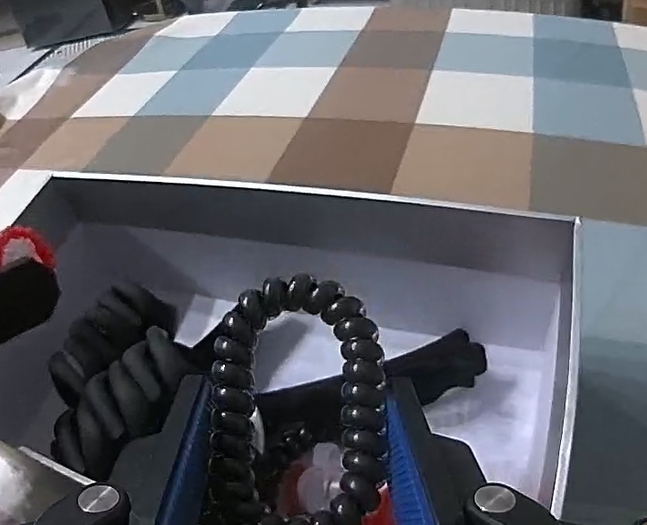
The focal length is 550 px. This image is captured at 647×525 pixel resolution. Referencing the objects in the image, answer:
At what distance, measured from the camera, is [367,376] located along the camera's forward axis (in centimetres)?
11.4

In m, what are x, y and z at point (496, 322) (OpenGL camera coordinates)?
(0.056, -0.019, -0.171)

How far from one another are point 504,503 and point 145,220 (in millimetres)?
155

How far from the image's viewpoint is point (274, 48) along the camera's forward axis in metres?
0.388

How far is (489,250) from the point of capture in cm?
15.2

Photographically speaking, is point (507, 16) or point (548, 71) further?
point (507, 16)

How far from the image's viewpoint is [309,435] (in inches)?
6.36

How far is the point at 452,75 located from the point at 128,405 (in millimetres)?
275

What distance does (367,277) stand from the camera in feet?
0.575

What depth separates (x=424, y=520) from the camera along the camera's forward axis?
76mm

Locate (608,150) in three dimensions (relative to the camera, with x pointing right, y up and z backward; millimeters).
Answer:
(146, 56, -251)

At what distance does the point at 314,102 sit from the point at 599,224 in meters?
0.181

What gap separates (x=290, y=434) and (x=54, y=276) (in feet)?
0.269

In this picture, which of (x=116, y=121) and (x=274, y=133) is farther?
(x=116, y=121)

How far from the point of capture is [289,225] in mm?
174

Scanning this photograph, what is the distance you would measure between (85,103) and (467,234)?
0.341 metres

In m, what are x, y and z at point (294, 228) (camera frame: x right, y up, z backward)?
(-0.009, 0.011, -0.174)

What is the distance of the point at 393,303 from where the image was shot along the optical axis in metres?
0.178

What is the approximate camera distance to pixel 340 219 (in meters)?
0.165

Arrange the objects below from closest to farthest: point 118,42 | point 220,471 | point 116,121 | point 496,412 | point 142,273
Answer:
point 220,471, point 496,412, point 142,273, point 116,121, point 118,42

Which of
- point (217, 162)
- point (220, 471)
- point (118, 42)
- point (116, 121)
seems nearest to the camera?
point (220, 471)

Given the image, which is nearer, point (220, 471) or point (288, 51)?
point (220, 471)

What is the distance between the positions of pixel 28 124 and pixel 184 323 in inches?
11.16
